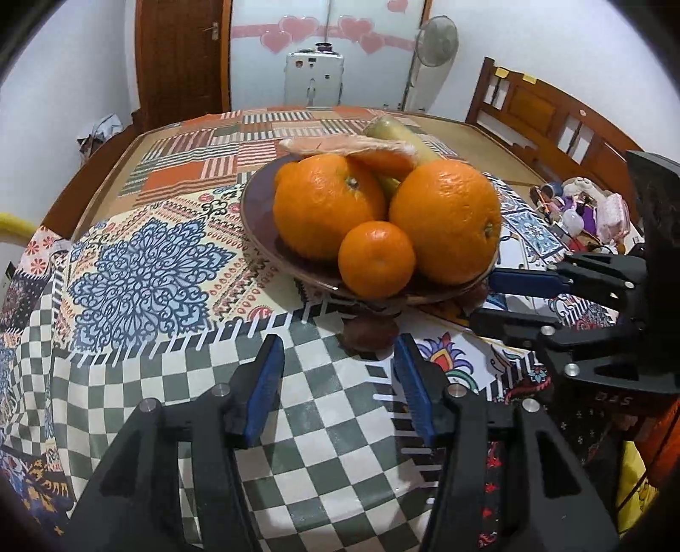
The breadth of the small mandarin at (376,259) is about 0.033 metres.
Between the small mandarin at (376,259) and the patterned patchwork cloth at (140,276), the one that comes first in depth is the small mandarin.
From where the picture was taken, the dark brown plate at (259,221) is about 0.159 metres away.
